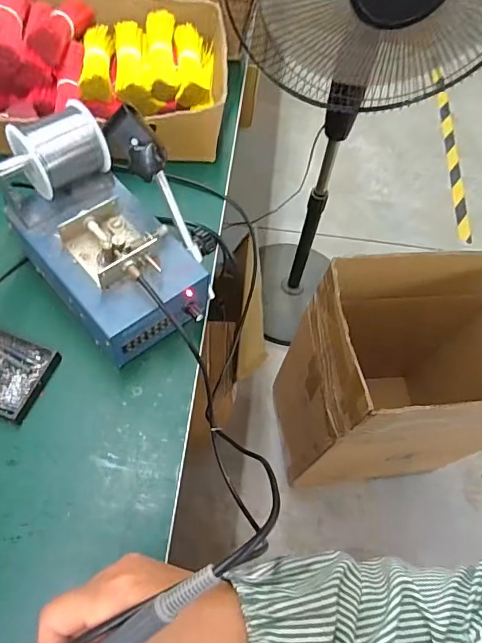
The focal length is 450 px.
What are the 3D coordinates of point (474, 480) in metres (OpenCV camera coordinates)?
(0.632, 0.431, 1.204)

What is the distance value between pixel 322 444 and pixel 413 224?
1.15 m

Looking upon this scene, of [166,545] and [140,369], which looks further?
[140,369]

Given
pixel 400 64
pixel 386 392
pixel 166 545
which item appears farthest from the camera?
pixel 386 392

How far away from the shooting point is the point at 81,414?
0.41 meters

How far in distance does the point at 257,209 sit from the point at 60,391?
134.9 cm

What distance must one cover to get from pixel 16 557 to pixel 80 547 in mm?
49

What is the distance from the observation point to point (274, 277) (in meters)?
1.40

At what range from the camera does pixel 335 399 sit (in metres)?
0.73

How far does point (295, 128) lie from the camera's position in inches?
66.26

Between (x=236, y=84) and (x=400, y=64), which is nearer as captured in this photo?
(x=236, y=84)

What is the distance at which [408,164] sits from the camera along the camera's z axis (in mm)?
2014

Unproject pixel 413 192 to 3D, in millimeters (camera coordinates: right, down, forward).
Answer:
(678, -505, 1824)

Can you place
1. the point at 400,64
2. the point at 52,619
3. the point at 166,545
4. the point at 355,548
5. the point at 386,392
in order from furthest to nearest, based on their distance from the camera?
the point at 386,392 → the point at 355,548 → the point at 400,64 → the point at 166,545 → the point at 52,619

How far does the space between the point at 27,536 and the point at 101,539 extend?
6.0 cm

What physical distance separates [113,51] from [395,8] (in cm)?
36.8

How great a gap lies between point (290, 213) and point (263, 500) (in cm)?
91.5

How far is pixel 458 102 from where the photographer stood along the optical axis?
216.7 centimetres

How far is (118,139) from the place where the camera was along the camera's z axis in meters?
0.40

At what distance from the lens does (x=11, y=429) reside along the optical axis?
0.40 meters

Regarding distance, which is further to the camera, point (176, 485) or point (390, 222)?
point (390, 222)

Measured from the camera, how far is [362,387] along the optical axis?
64.8 cm

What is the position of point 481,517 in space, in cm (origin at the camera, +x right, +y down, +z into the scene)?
(63.3, 52.0, 116.9)
